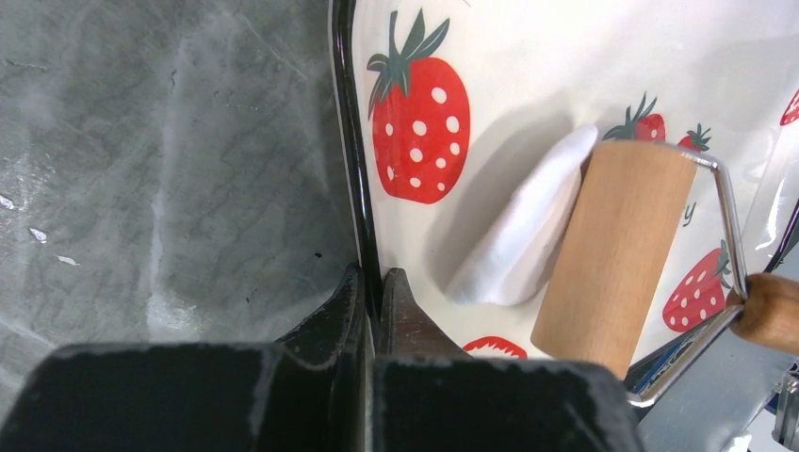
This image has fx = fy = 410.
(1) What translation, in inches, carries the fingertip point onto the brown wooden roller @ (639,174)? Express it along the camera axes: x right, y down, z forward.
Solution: [3.8, -1.5, 0.1]
